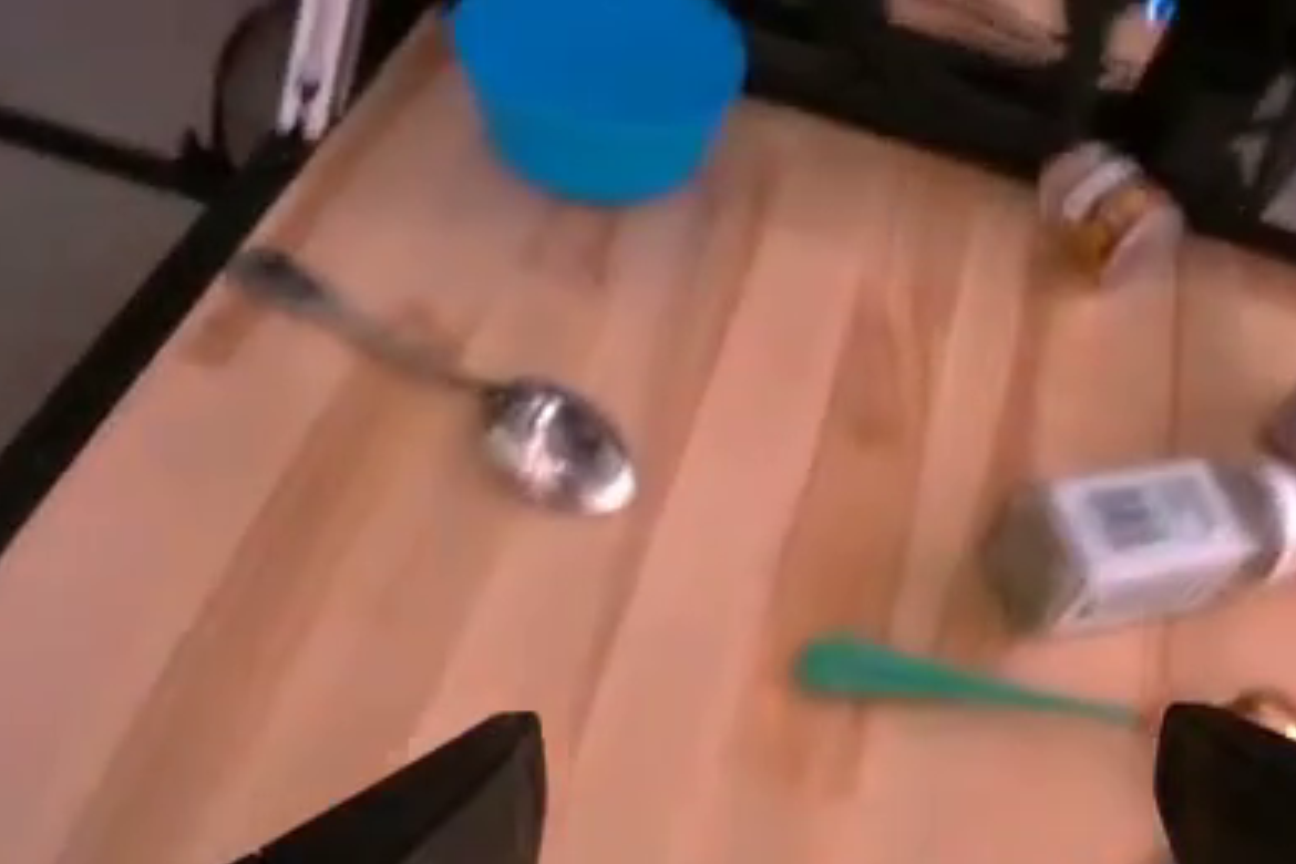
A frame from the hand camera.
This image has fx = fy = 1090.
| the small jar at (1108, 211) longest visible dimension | 59mm |
